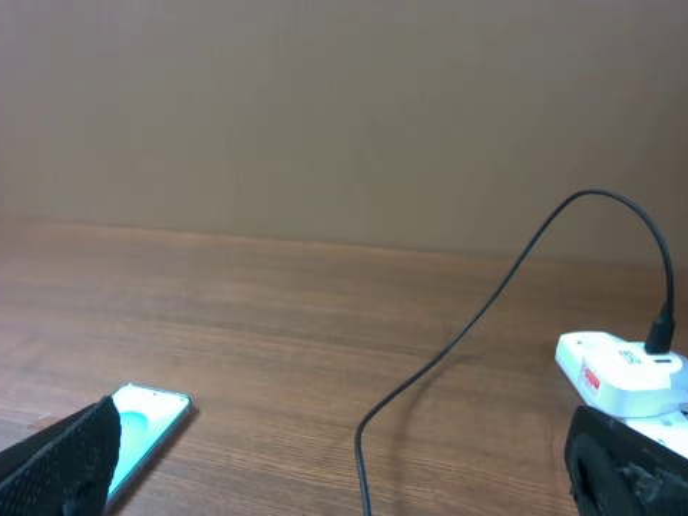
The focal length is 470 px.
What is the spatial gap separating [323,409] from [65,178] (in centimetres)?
60.6

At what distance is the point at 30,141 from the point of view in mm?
710

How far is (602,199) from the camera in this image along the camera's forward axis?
1.826 feet

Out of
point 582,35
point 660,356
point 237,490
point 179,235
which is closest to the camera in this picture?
point 237,490

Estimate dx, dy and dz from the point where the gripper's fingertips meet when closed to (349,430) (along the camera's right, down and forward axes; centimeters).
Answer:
(0.4, 9.2, 24.5)

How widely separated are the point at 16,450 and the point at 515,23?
0.57 m

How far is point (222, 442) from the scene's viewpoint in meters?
0.33

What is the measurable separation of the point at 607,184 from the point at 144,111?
2.002 feet

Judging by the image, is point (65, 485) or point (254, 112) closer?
point (65, 485)

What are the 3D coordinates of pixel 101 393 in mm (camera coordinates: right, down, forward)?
(-200, 111, 380)

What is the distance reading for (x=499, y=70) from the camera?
523 mm

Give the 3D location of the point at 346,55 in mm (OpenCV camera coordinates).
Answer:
(3, -242, 553)

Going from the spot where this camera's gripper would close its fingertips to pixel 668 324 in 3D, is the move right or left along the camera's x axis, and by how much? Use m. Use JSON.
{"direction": "right", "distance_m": 0.222}

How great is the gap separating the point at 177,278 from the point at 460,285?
0.34 metres

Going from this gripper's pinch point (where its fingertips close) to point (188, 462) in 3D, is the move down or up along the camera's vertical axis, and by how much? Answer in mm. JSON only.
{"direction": "down", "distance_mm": 105}

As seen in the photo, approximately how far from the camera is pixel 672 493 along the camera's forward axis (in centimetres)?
6.6

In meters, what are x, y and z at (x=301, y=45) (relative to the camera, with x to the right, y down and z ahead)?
(-0.051, -0.258, 0.560)

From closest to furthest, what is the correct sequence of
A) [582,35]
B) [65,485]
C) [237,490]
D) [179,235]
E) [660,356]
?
1. [65,485]
2. [237,490]
3. [660,356]
4. [582,35]
5. [179,235]

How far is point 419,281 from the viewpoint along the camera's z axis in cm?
54.7

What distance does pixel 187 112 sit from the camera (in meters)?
0.63

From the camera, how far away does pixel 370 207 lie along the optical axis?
0.63m

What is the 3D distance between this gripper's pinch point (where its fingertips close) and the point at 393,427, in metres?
0.27

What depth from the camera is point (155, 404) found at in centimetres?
35.2

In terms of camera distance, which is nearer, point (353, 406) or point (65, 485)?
point (65, 485)

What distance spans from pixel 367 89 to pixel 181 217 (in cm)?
34.0

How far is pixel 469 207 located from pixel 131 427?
45.1 cm

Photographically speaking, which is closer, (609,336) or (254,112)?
(609,336)
